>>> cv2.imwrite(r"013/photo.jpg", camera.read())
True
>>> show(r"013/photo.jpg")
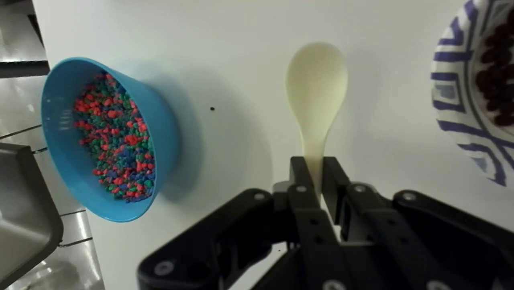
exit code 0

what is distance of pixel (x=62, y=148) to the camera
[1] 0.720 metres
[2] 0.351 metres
2
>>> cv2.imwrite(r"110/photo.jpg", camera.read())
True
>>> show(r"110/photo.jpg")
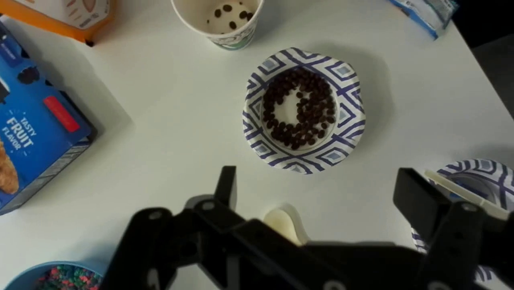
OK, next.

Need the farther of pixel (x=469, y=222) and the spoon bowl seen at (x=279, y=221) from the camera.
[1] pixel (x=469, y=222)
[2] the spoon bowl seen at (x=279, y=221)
2
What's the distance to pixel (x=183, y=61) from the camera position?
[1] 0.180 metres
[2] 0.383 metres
2
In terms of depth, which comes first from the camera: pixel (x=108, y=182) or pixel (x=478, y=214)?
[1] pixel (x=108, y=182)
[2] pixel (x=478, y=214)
2
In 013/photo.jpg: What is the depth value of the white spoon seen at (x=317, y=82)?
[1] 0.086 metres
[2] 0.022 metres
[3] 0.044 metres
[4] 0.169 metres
4
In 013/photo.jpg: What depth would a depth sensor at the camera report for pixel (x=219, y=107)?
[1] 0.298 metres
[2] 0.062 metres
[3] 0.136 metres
1
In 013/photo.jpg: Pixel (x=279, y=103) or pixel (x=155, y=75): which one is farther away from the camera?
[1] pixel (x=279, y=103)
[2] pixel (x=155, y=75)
2
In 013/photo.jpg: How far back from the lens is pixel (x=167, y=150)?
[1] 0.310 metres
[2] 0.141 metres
1
